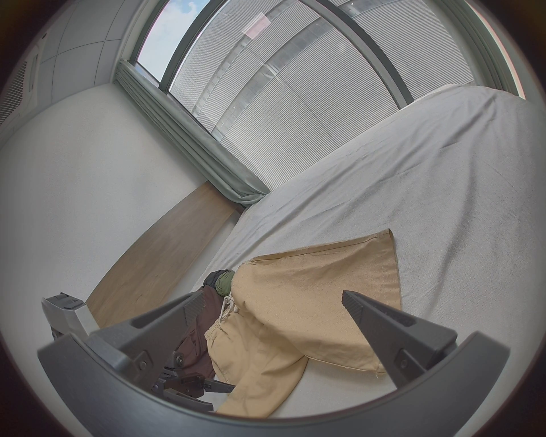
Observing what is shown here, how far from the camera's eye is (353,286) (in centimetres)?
21.6

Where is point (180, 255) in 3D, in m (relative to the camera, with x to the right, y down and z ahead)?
(-0.642, 0.257, 0.903)

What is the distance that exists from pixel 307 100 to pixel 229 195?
1.01 meters

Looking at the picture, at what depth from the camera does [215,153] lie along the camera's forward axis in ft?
3.80

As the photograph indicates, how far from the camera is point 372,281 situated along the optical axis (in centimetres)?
19.7

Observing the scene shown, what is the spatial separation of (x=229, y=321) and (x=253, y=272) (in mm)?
158

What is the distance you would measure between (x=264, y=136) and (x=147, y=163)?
1053 mm

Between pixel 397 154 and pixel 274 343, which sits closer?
pixel 274 343

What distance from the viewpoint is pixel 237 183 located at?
50.70 inches

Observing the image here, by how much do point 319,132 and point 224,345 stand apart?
50.78 inches

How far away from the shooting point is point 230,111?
106.8 cm

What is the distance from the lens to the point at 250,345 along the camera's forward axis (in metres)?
0.25

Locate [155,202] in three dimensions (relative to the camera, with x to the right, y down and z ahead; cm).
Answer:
(-90.8, -12.4, 94.9)

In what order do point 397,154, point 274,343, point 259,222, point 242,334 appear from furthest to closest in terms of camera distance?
point 259,222 → point 397,154 → point 242,334 → point 274,343

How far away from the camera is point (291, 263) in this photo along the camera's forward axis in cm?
38.2

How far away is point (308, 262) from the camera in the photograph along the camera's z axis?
1.115 ft

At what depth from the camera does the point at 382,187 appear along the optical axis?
32.8 centimetres

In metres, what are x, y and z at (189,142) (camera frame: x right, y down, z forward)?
(-0.742, -0.678, 1.114)

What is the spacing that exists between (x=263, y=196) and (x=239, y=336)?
3.839 feet

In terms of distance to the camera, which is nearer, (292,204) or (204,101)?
(292,204)

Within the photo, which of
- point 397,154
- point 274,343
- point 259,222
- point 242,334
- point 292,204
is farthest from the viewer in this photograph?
point 259,222

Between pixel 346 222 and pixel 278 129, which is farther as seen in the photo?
pixel 278 129

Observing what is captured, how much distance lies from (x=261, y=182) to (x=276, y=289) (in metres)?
1.15
